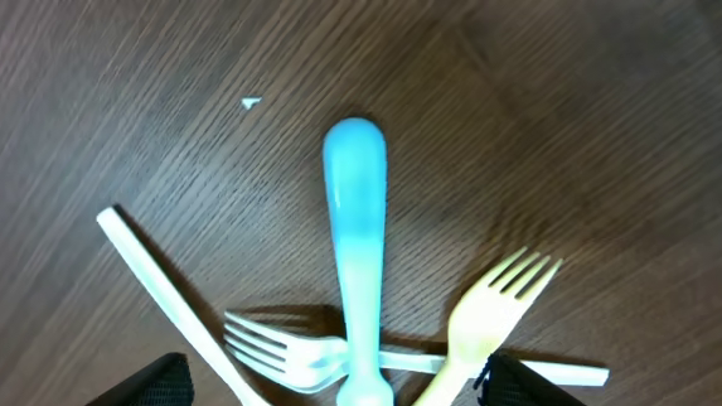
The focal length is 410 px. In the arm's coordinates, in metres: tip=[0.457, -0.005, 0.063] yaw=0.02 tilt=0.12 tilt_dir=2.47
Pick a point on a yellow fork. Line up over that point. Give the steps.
Yellow fork: at (498, 309)
Going straight down, the gripper lands at: (354, 257)
Error right in the image: about 0.057 m
Error up in the image: about -0.022 m
Image right, in the arm's axes = (cos(yaw), sin(yaw)) = (cos(0.02), sin(0.02)) = (1.000, 0.020)
Image up, in the arm's axes = (-sin(yaw), cos(yaw)) = (-0.020, 1.000)
Move = error right * image right + error up * image up = 0.057 * (1.000, 0.020) + (-0.022) * (-0.020, 1.000) = (0.057, -0.021) m
Goal = tip + move = (0.457, -0.005) + (0.057, -0.021) = (0.514, -0.026) m
Distance to move = sqrt(0.057^2 + (-0.021)^2) = 0.061 m
Lined up before the move (within 0.02 m)? 0.061 >= 0.02, so no
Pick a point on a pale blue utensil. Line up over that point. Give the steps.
Pale blue utensil: at (355, 227)
Going straight down, the gripper lands at: (354, 257)
Error right in the image: about 0.000 m
Error up in the image: about 0.012 m
Image right, in the arm's axes = (cos(yaw), sin(yaw)) = (cos(0.02), sin(0.02)) = (1.000, 0.020)
Image up, in the arm's axes = (-sin(yaw), cos(yaw)) = (-0.020, 1.000)
Move = error right * image right + error up * image up = 0.000 * (1.000, 0.020) + 0.012 * (-0.020, 1.000) = (0.000, 0.012) m
Goal = tip + move = (0.457, -0.005) + (0.000, 0.012) = (0.457, 0.007) m
Distance to move = sqrt(0.000^2 + 0.012^2) = 0.012 m
Lined up before the move (within 0.02 m)? 0.012 < 0.02, so yes
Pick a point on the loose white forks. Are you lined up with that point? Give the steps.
Loose white forks: at (279, 353)
Going straight down, the gripper lands at: (354, 257)
Error right in the image: about -0.030 m
Error up in the image: about -0.044 m
Image right, in the arm's axes = (cos(yaw), sin(yaw)) = (cos(0.02), sin(0.02)) = (1.000, 0.020)
Image up, in the arm's axes = (-sin(yaw), cos(yaw)) = (-0.020, 1.000)
Move = error right * image right + error up * image up = -0.030 * (1.000, 0.020) + (-0.044) * (-0.020, 1.000) = (-0.029, -0.045) m
Goal = tip + move = (0.457, -0.005) + (-0.029, -0.045) = (0.428, -0.050) m
Distance to move = sqrt((-0.029)^2 + (-0.045)^2) = 0.054 m
Lined up (within 0.02 m)? 0.054 >= 0.02, so no
